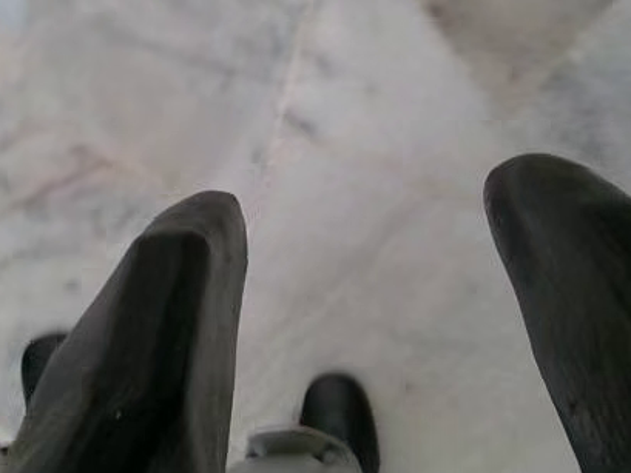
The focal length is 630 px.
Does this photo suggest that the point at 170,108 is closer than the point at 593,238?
No

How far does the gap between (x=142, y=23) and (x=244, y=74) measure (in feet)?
0.434

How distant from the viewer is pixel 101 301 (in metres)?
0.069

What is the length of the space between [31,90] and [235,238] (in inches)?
26.83

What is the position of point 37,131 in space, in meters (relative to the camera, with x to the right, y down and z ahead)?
(-0.310, -0.116, 0.677)

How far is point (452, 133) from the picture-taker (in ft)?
2.097

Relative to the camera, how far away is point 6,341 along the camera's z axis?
2.195 ft

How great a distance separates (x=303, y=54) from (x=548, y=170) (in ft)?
1.952

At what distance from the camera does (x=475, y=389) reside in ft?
2.066

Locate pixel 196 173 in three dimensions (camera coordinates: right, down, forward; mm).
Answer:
(-128, -67, 660)

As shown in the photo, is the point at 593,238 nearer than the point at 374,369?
Yes

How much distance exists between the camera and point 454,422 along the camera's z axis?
2.068 feet

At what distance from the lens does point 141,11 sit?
0.673 meters

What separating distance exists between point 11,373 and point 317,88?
446 millimetres

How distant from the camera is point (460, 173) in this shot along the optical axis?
63.8cm

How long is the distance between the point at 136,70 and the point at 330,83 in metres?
0.216

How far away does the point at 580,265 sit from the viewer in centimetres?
7.3

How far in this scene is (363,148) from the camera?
0.646 m

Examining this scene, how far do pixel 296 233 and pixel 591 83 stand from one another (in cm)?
34.0

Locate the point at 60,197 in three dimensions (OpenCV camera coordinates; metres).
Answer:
(-0.279, -0.042, 0.672)

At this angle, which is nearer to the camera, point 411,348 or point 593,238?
point 593,238
